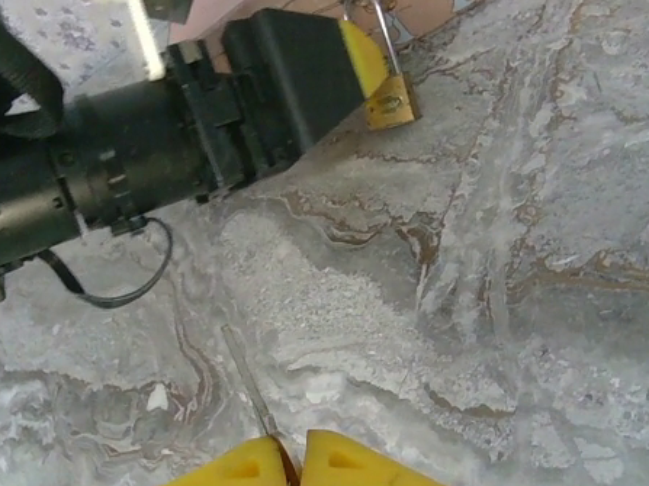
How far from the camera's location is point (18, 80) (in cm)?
15.7

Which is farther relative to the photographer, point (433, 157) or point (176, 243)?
point (176, 243)

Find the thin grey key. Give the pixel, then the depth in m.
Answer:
(251,390), 0.309 m

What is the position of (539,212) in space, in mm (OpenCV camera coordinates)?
(91, -13, 248)

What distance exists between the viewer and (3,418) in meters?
0.47

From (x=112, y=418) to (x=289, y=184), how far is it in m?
0.20

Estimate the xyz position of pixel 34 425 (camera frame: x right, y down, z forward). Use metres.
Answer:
(-0.235, 0.148, 0.439)

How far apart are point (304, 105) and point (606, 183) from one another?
13.0cm

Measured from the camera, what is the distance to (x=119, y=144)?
188 mm

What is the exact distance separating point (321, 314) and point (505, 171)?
11.5 cm

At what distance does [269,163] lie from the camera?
0.644ft

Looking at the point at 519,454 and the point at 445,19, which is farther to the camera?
the point at 445,19

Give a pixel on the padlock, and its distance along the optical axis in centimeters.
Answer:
[388, 97], 31.5 centimeters

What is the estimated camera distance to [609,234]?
22.7 centimetres

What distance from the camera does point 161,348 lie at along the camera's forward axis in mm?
374

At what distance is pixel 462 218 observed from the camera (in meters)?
0.27

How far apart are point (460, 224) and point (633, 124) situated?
3.15 inches

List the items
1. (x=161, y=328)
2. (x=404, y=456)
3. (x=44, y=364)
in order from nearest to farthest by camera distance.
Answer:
(x=404, y=456) < (x=161, y=328) < (x=44, y=364)

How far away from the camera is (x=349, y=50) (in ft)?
0.66
